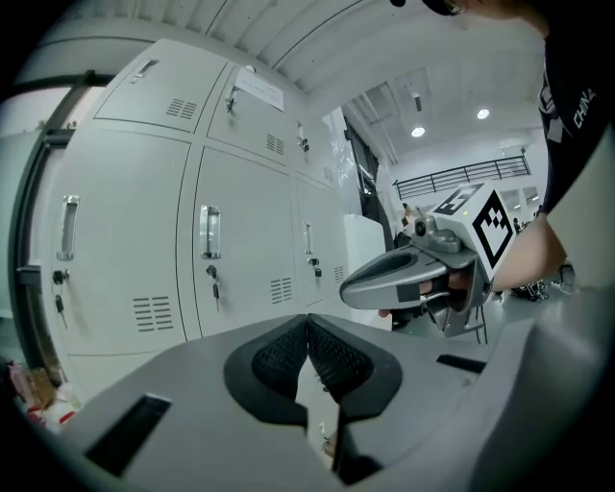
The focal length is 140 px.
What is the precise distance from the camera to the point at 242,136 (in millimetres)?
326

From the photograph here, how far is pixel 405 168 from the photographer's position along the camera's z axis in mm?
5129

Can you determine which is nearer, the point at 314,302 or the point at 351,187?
the point at 314,302

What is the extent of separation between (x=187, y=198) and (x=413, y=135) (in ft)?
22.140

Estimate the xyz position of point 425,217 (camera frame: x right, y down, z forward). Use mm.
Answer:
(151, -30, 155)

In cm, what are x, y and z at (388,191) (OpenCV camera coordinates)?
(78.5, -47.3, 125.4)

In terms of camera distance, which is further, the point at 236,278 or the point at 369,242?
the point at 369,242

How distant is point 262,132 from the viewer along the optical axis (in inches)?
14.84

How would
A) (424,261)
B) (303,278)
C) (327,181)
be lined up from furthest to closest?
(327,181), (303,278), (424,261)

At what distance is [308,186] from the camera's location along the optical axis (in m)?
0.511

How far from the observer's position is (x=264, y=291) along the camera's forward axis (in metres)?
0.336

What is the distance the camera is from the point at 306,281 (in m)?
0.444

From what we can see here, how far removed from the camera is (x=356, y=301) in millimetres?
148

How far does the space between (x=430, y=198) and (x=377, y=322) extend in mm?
6272

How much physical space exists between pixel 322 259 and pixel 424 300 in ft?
1.335

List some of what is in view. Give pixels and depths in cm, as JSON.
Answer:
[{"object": "door handle", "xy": [209, 232], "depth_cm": 26.0}]

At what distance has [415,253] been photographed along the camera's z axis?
0.522ft

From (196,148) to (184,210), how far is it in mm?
145
